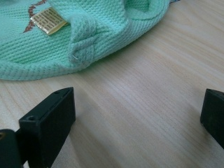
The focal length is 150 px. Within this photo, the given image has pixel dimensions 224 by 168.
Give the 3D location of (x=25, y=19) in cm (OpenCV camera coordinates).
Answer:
(-8.4, -6.3, 15.5)

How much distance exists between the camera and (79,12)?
0.11m

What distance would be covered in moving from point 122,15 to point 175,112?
0.253 feet

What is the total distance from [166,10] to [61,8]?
3.66 inches

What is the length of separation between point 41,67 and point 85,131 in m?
0.06

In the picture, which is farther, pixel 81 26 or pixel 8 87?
pixel 8 87

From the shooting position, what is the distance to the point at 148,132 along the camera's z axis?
97mm

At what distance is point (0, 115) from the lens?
0.361 ft

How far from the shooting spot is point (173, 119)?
10.0cm

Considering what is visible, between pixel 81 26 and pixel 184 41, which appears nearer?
pixel 81 26

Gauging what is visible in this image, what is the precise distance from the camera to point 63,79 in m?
0.12

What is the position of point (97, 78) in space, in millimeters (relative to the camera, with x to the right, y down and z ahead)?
(-11, -4, 118)

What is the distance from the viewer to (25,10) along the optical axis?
0.16m

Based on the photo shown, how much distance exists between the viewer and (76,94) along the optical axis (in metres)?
0.11

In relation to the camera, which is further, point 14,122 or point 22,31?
point 22,31

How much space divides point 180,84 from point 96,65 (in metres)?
0.07

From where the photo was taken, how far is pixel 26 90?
118 millimetres
